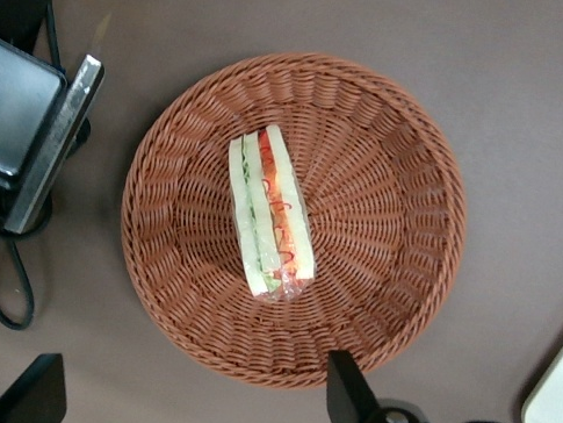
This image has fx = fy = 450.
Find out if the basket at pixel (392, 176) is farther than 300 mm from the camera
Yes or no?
Yes.
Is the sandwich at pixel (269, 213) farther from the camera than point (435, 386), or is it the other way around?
Point (435, 386).
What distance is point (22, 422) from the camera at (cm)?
Roughly 11 cm.
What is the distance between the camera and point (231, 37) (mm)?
Roughly 405 mm.
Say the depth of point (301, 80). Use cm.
Roughly 38 cm.
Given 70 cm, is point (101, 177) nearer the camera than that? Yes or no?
Yes.
